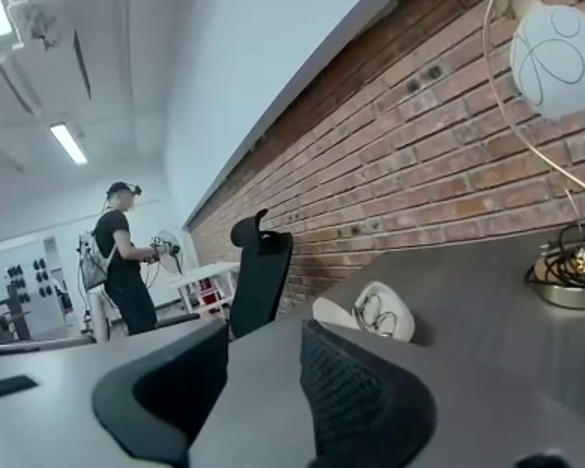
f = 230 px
[request] Is pixel <129, 101> less than 4.1 metres away from where the picture was taken? Write 1 for yes and 0 for no.
[reply] 1
[request] How far away does pixel <236, 239> sit from the point where this was shot? Tell me briefly.
[reply] Measured from the camera, pixel <236, 239> is 1.19 metres away.
[request] Tell me the distance between pixel <213, 108> and pixel <261, 282>. Tell me briefly.
[reply] The direct distance between pixel <213, 108> and pixel <261, 282> works out to 1.16 metres.
[request] Tell me if pixel <261, 282> is nearer to the camera than 0.43 metres. Write 1 for yes and 0 for no.
[reply] 0
[request] depth from camera for pixel <168, 48>
Tell me briefly.
[reply] From where the picture was taken, pixel <168, 48> is about 1.76 metres away.
